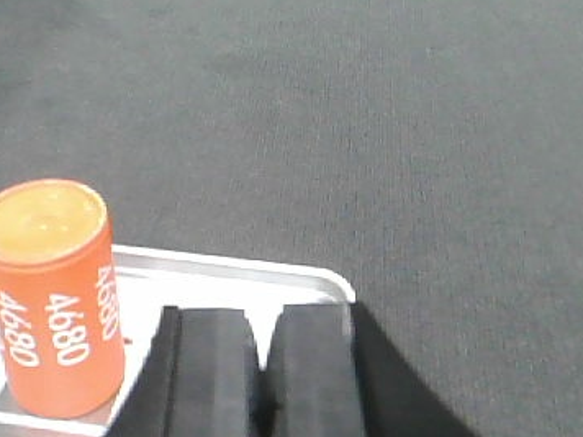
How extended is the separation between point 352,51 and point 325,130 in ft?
0.307

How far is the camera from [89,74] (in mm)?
511

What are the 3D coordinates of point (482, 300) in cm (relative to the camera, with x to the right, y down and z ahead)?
(8.5, 3.6, 37.2)

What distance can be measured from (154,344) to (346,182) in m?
0.333

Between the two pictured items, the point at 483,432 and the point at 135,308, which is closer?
the point at 483,432

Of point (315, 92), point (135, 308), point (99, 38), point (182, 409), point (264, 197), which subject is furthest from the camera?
point (99, 38)

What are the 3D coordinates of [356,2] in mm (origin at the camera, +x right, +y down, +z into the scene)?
(48, -160, 591)

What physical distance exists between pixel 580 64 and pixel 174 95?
25.9 cm

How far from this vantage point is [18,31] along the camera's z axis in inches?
21.69

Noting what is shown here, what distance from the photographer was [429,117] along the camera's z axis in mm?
481

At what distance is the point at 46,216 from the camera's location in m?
0.283

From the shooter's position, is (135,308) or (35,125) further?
(35,125)

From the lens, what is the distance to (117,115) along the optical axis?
47.7 centimetres

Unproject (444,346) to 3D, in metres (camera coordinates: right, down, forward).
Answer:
(0.064, 0.053, 0.352)

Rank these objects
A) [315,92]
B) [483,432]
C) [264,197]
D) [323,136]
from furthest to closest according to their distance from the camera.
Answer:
1. [315,92]
2. [323,136]
3. [264,197]
4. [483,432]

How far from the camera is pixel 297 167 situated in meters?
0.441

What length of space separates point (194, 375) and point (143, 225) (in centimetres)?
31.5

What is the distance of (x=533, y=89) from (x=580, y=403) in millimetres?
230

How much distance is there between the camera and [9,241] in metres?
0.274

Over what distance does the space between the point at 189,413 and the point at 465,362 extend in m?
0.271

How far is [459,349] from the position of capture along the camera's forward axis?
1.152 ft

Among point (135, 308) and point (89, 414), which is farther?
point (135, 308)

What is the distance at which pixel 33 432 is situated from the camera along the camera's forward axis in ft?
1.028
